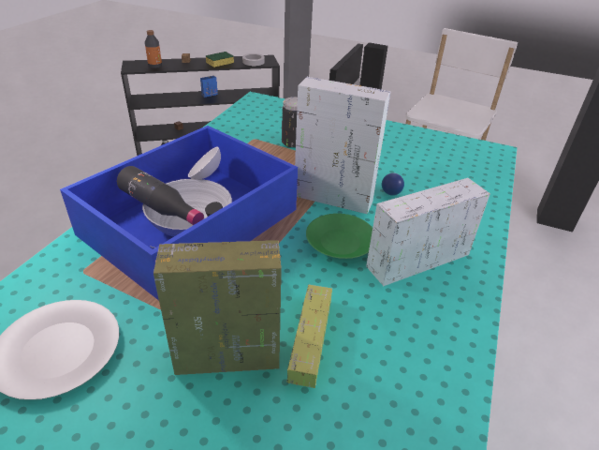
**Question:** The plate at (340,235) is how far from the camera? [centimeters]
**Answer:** 106.4 cm

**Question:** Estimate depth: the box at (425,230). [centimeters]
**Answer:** 90.4 cm

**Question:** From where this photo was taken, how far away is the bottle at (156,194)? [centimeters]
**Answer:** 95.7 cm

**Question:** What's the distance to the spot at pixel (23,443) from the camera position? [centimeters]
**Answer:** 67.3 cm

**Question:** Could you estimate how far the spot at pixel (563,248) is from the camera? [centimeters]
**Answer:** 253.9 cm

